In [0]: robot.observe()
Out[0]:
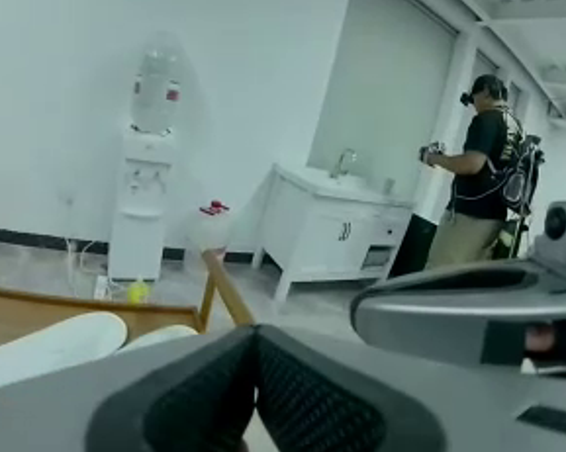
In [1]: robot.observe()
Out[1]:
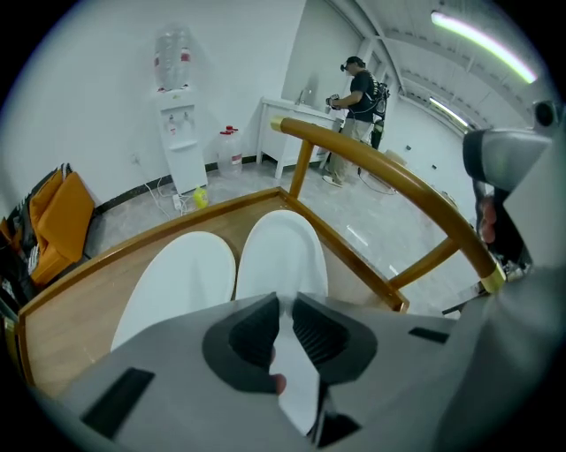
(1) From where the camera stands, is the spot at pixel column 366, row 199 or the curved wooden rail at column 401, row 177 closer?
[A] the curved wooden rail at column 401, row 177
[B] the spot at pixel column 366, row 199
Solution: A
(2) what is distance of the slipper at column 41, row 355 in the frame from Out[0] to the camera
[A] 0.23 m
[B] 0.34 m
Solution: B
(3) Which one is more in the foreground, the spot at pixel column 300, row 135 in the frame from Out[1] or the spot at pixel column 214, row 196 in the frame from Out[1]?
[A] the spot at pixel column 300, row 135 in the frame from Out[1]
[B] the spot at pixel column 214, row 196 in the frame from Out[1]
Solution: A
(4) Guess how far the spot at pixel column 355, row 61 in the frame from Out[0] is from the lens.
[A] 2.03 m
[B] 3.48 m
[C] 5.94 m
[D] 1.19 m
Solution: A
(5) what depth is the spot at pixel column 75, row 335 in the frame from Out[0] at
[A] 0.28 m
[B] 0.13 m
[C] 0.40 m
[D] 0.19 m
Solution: C
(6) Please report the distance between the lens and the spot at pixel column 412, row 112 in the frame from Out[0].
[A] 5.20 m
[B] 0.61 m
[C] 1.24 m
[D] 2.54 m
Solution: D
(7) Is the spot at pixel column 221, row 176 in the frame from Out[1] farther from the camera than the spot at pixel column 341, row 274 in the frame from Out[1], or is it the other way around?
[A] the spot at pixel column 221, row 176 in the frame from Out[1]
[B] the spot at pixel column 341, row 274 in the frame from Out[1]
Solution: A
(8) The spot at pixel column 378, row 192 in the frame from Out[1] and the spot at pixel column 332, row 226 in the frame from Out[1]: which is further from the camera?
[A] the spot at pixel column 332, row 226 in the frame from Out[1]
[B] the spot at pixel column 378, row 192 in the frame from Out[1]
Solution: B
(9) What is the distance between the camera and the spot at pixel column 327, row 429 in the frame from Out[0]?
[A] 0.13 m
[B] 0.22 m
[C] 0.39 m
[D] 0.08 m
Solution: D
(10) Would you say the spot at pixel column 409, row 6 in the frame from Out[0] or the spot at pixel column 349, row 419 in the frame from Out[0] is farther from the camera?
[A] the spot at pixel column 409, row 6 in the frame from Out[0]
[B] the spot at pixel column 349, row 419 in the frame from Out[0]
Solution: A
